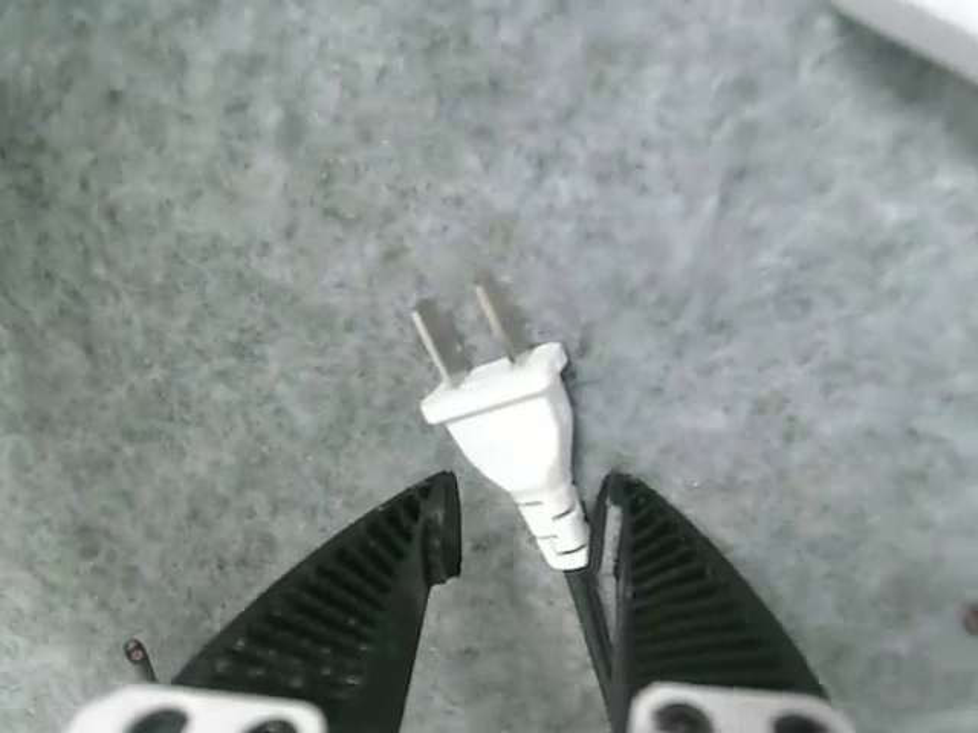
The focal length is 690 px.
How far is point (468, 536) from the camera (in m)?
0.131
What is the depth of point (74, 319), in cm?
14.5
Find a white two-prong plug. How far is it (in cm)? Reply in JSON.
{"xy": [505, 408], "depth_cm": 11.3}
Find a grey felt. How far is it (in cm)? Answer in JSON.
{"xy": [718, 194], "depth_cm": 10.1}
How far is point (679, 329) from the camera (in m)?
0.108
